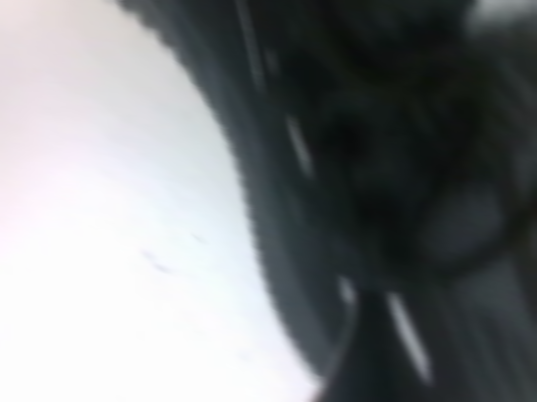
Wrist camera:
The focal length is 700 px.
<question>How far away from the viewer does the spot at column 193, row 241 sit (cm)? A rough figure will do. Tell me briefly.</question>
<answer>Roughly 42 cm.</answer>
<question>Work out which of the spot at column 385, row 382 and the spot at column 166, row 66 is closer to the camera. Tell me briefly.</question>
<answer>The spot at column 385, row 382 sits closer.</answer>
